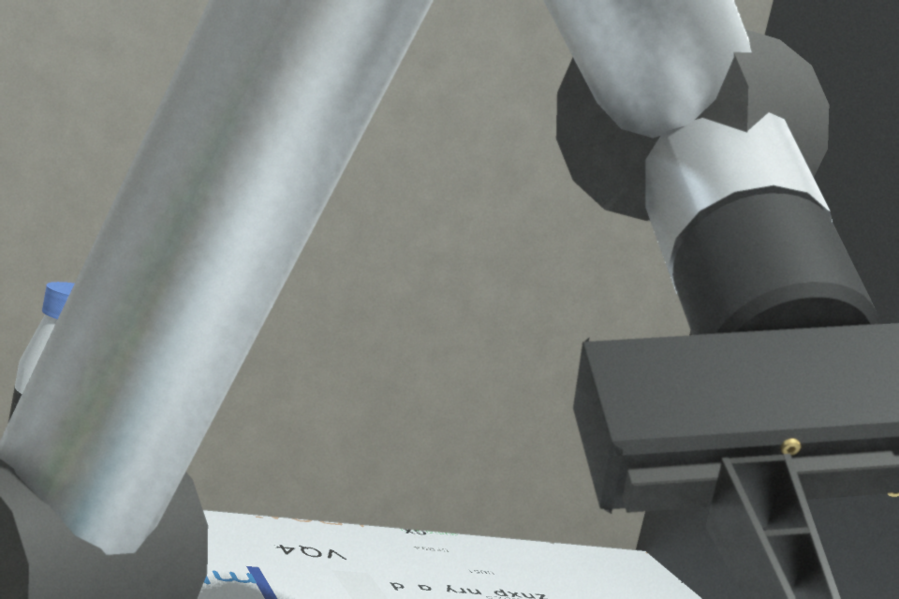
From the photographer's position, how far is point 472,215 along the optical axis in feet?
10.914

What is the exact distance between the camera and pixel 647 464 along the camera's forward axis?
41.7 centimetres

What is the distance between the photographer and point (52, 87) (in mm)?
2965

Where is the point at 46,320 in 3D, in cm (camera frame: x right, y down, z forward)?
(-19.5, 1.0, 77.0)

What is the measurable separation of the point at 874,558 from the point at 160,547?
0.437 m

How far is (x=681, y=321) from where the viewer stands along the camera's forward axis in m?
3.567

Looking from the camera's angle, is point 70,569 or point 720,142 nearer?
point 70,569

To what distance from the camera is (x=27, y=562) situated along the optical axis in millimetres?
441

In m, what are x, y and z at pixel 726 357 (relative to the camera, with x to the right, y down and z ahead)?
(0.076, 0.016, 0.438)

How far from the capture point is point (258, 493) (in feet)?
10.842

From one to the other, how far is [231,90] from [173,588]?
0.547 ft

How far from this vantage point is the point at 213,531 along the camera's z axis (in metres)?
0.868

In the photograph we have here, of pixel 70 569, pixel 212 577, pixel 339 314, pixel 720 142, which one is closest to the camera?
pixel 70 569

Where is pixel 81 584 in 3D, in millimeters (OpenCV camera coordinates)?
(-106, 82, 458)

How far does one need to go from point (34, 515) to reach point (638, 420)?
0.172 meters

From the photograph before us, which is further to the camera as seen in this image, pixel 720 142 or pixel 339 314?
pixel 339 314

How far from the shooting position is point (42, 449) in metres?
0.453

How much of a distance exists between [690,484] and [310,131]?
0.136m

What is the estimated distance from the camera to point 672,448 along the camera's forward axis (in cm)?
41.5

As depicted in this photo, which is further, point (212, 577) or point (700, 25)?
point (212, 577)

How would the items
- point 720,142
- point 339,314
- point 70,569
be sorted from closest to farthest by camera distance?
point 70,569, point 720,142, point 339,314

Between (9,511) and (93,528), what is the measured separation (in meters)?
0.026

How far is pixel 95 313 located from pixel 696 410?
0.544ft
